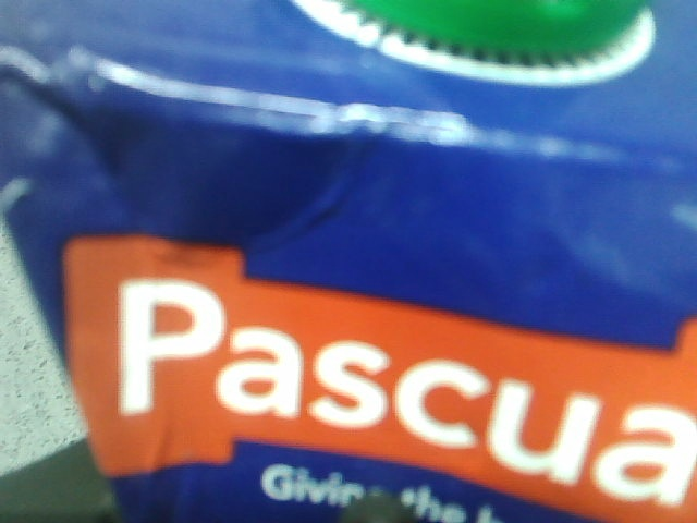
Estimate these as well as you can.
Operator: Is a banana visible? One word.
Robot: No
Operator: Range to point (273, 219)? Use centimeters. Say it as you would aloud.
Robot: Four centimetres
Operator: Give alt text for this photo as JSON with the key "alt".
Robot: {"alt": "Blurry close-up of a blue carton with a green cap and white lettering on an orange band"}
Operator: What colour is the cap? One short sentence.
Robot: The cap is green.
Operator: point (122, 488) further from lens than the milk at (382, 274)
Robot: Yes
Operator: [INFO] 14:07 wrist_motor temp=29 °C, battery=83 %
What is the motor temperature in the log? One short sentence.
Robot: The wrist motor temperature is 29 °C.
